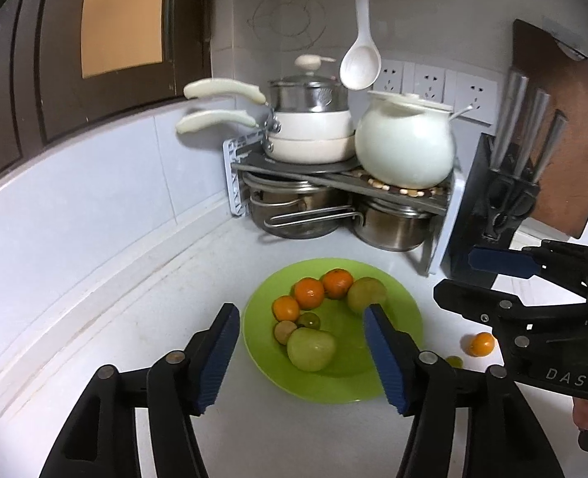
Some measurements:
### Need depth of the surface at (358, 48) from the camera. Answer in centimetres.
32.8 cm.

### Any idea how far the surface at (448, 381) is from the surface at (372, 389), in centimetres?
19.3 cm.

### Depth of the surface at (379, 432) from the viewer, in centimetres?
18.9 cm.

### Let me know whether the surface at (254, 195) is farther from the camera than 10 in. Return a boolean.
True

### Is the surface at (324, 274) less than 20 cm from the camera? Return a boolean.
False

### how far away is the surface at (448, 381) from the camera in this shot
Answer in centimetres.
5.9 cm.

